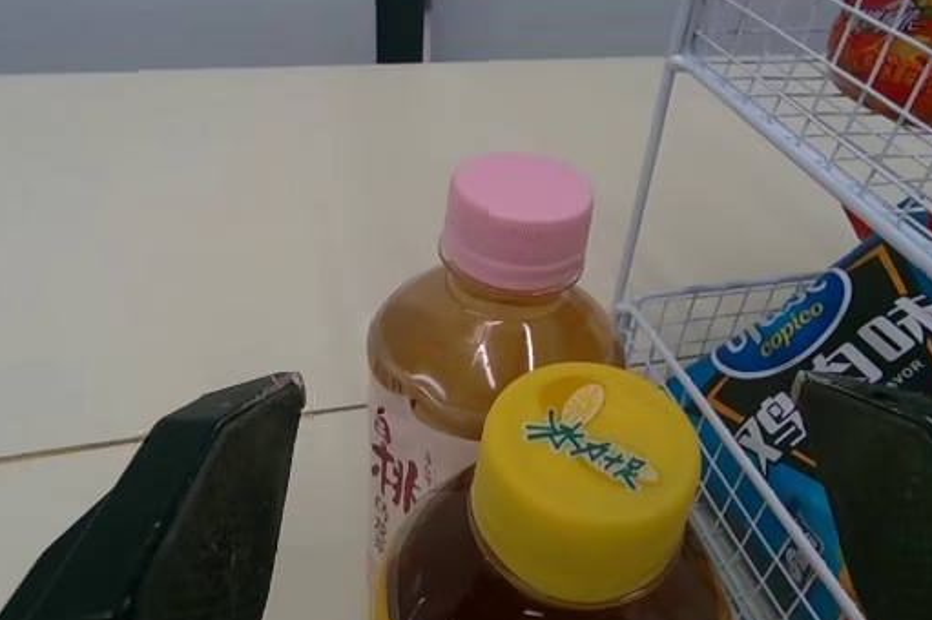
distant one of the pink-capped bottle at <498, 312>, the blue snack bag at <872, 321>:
blue snack bag
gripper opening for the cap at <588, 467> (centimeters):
3
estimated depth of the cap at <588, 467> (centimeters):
9
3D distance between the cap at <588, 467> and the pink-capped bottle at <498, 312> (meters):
0.06
